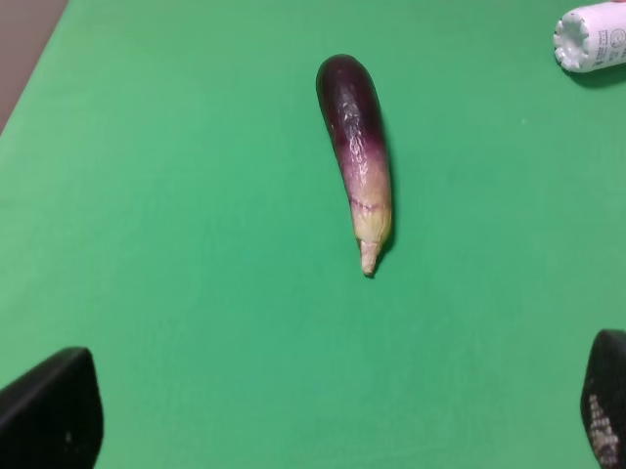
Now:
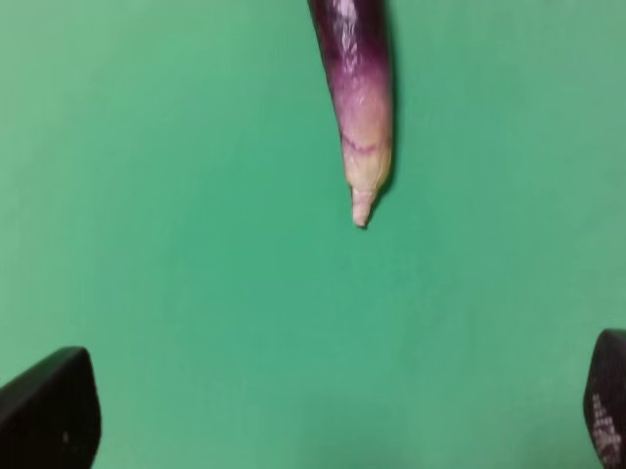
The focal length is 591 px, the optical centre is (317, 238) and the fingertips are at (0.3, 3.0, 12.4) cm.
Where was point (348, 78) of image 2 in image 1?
[355, 155]
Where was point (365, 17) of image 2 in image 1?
[366, 115]
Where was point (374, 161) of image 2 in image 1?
[377, 217]
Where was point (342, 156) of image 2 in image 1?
[351, 216]
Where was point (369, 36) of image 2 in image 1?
[370, 127]
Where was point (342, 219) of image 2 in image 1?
[352, 270]
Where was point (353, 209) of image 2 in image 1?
[362, 258]
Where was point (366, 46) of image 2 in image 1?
[367, 135]
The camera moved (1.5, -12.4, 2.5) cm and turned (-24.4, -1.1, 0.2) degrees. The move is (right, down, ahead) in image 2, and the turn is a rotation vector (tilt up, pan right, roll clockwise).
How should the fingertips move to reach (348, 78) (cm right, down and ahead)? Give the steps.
Match in image 1: (355, 155)
Lens distortion: small
With the camera's turn undone = (355, 155) rotated by (24.4, 1.1, -0.2) degrees = (373, -138)
Disparity in y = -138 − 78 = -216 px
Pixels from centre = -138 − 238 = -376 px
Depth = (focal length × move down − pixels from centre × move ahead) ÷ disparity = (591 × (-12.4) − (-376) × 2.5) ÷ (-216) = (-7328.4 − (-940)) ÷ (-216) = -6388.4 ÷ (-216) = 29.6 cm
Right of the camera = (x − centre x) × depth ÷ focal length = (348 − 317) × 29.6 ÷ 591 = 1.6 cm
Down from the camera = (y − centre y) × depth ÷ focal length = (78 − 238) × 29.6 ÷ 591 = -8.0 cm
From the fingertips = (right, down, depth) − fingertips = (1.6, -8.0, 29.6) − (0.3, 3.0, 12.4) = (1.3, -11.0, 17.2) cm
Between the fingers? no
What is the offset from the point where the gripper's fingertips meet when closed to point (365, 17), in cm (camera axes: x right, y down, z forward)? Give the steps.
Match in image 1: (366, 115)
Lens distortion: small
With the camera's turn undone = (366, 115) rotated by (24.4, 1.1, -0.2) degrees = (388, -195)
Disparity in y = -195 − 17 = -212 px
Pixels from centre = -195 − 238 = -433 px
Depth = (focal length × move down − pixels from centre × move ahead) ÷ disparity = (591 × (-12.4) − (-433) × 2.5) ÷ (-212) = (-7328.4 − (-1082.5)) ÷ (-212) = -6245.9 ÷ (-212) = 29.5 cm
Right of the camera ≈ 2.3 cm
Down from the camera ≈ -10.9 cm
From the fingertips = (right, down, depth) − fingertips = (2.3, -10.9, 29.5) − (0.3, 3.0, 12.4) = (2.0, -13.9, 17.1) cm
Between the fingers? no
